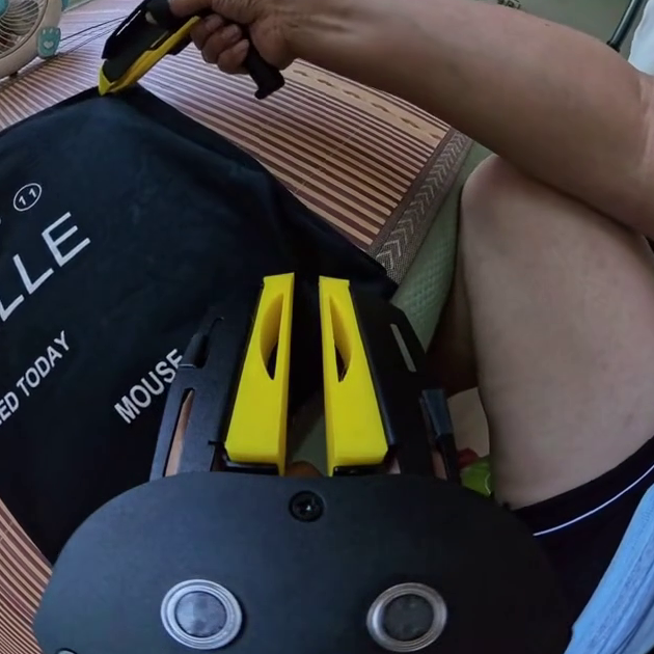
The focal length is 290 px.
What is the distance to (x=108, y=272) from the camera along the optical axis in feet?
0.582

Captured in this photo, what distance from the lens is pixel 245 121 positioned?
0.906 feet

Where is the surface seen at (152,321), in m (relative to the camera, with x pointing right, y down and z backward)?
(-0.118, -0.001, -0.175)

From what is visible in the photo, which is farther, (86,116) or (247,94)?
(247,94)

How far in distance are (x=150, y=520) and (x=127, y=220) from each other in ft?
0.759

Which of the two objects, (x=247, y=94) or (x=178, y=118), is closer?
(x=178, y=118)

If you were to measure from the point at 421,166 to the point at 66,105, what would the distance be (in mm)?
456

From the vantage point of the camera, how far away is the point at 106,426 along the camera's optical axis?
152 millimetres

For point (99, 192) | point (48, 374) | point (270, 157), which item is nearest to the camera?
point (48, 374)

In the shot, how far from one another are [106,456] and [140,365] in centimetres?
6.7

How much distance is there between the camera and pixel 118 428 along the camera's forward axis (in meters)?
0.154

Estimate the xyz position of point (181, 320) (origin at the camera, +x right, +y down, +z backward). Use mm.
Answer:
(-97, -2, -181)

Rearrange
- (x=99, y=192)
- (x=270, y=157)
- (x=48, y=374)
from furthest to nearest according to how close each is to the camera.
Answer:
(x=270, y=157) > (x=99, y=192) > (x=48, y=374)

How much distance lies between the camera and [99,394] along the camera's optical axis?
0.507 feet

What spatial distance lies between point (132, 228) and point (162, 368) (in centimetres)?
11.7

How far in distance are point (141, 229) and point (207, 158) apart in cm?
8.4

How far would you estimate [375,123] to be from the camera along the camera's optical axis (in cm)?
31.9

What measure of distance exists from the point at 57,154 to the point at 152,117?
11.5cm

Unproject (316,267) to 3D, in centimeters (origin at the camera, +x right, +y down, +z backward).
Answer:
(-0.8, -4.4, -21.1)

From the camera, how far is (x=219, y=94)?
0.285 metres

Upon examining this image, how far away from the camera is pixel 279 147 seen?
0.273 metres

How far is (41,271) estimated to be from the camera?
0.529ft
